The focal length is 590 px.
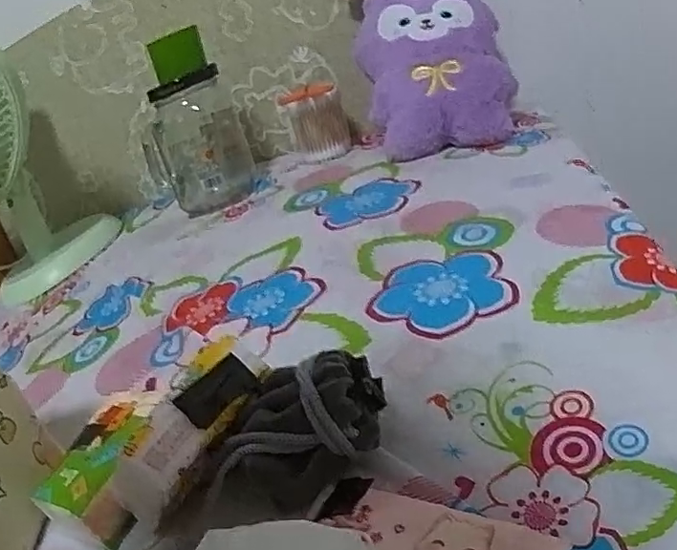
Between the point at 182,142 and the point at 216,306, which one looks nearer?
the point at 216,306

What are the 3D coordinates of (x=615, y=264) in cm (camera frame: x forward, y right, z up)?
(29.1, 14.5, 1.1)

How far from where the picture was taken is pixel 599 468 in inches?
7.02

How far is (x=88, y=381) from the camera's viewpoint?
36.5 cm

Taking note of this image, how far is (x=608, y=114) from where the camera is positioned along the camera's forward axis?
639 millimetres

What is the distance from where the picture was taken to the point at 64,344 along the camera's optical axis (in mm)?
440

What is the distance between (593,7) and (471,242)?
1.374ft

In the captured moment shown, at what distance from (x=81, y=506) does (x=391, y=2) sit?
20.66 inches

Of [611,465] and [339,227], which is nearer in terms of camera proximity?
[611,465]

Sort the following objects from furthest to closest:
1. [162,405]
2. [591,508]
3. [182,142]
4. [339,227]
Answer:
1. [182,142]
2. [339,227]
3. [162,405]
4. [591,508]

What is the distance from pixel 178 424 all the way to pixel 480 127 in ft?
1.325

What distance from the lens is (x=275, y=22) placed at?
0.634 m

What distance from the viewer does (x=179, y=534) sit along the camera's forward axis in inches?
8.51

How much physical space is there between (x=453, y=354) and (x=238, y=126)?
1.344 ft

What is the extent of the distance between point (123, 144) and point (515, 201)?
521 mm

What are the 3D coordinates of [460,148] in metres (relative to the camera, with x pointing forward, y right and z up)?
(0.537, 0.107, 0.121)

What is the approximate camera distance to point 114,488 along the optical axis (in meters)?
0.213

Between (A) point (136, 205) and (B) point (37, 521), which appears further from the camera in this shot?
(A) point (136, 205)

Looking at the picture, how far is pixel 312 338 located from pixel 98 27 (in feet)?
1.851

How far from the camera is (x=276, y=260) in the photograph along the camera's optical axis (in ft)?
1.381

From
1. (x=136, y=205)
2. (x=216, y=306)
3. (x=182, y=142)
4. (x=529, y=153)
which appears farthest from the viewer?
(x=136, y=205)

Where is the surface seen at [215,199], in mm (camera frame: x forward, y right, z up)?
(578, -123, 79)

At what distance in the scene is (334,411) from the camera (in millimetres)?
203
